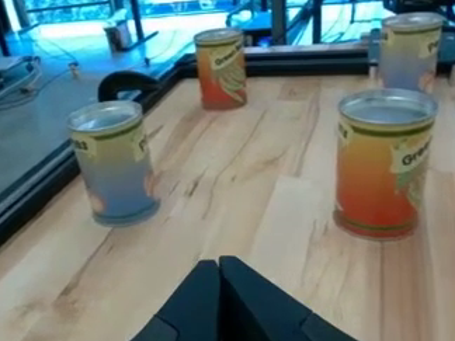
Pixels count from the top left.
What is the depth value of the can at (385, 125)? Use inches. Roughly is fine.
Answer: Depth: 12 in.
